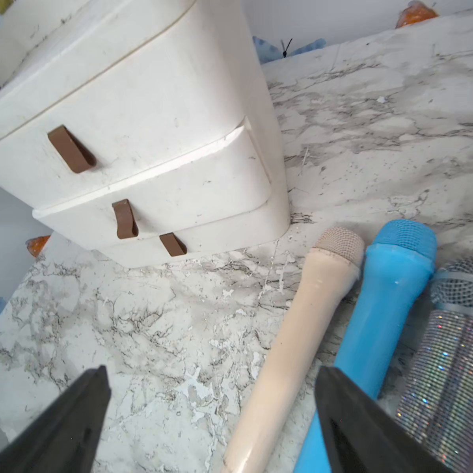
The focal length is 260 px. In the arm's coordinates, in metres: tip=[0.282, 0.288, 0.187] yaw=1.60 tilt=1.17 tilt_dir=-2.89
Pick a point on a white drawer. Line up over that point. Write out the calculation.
White drawer: at (211, 184)
Spot straight below the gripper: (304, 424)
Gap right in the image ~ -0.024 m
Gap up in the image ~ 0.165 m
Image right, in the arm's axes = (cos(yaw), sin(yaw)) = (cos(1.60), sin(1.60)) = (-0.029, 1.000)
Image up, in the arm's axes = (-sin(yaw), cos(yaw)) = (-1.000, -0.029)
Move = gap right * image right + gap up * image up = -0.024 * (-0.029, 1.000) + 0.165 * (-1.000, -0.029) = (-0.164, -0.029) m
Goal = tip + move = (0.282, 0.288) + (-0.164, -0.029) = (0.118, 0.259) m
Distance to move = sqrt((-0.164)**2 + (-0.029)**2) = 0.167 m
Lined up before the move (within 0.02 m)? 0.167 >= 0.02, so no
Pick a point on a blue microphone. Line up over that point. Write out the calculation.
Blue microphone: at (400, 255)
Spot straight below the gripper: (304, 424)
Gap right in the image ~ 0.105 m
Gap up in the image ~ 0.099 m
Image right, in the arm's axes = (cos(yaw), sin(yaw)) = (cos(1.60), sin(1.60)) = (-0.029, 1.000)
Image up, in the arm's axes = (-sin(yaw), cos(yaw)) = (-1.000, -0.029)
Move = gap right * image right + gap up * image up = 0.105 * (-0.029, 1.000) + 0.099 * (-1.000, -0.029) = (-0.102, 0.102) m
Goal = tip + move = (0.282, 0.288) + (-0.102, 0.102) = (0.180, 0.390) m
Distance to move = sqrt((-0.102)**2 + 0.102**2) = 0.144 m
Lined up before the move (within 0.02 m)? 0.144 >= 0.02, so no
